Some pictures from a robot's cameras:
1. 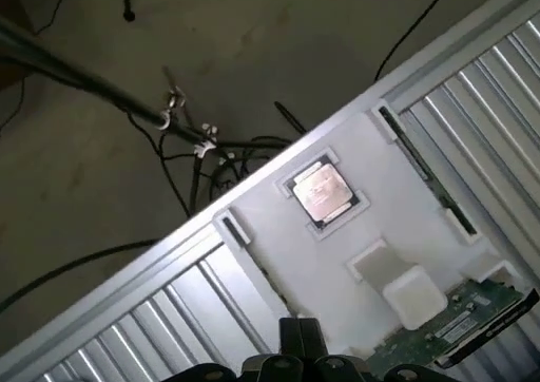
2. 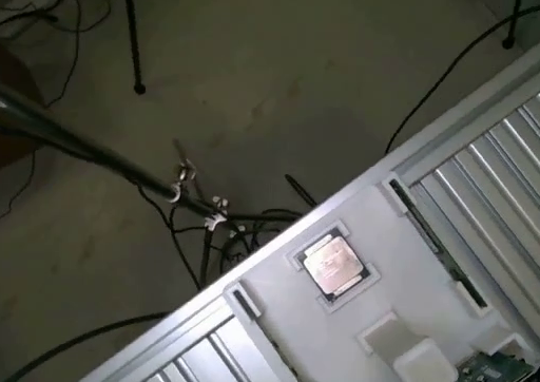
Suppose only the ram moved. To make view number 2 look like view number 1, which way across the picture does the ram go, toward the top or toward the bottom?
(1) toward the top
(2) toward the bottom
1

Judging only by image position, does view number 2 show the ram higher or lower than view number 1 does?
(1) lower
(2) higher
1

